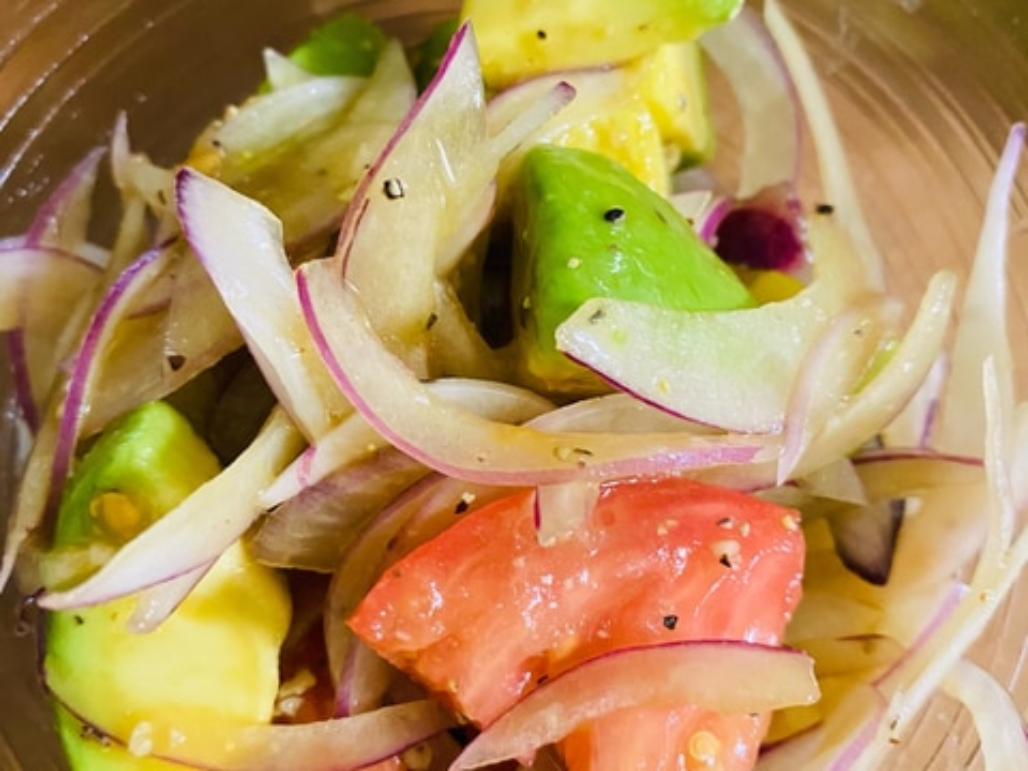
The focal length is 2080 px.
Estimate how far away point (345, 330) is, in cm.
21.5
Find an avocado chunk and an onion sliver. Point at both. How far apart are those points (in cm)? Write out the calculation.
Avocado chunk: at (598, 255), depth: about 21.7 cm
Onion sliver: at (476, 433), depth: about 21.6 cm
Offset across the image: about 2.3 cm
Depth offset = 21.7 - 21.6 = 0.1 cm
Straight-line distance = sqrt(offset across the image^2 + depth offset^2) = sqrt(2.3^2 + 0.1^2) = 2.3 cm
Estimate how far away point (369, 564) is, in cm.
22.5
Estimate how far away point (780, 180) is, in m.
0.271
